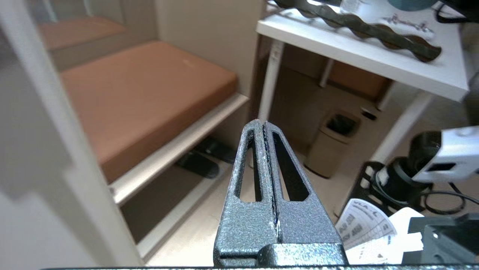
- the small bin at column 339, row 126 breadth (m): 0.141
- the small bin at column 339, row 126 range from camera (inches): 47.2
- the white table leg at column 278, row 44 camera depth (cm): 80.7
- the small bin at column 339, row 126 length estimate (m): 0.335
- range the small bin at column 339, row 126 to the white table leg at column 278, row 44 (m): 0.594
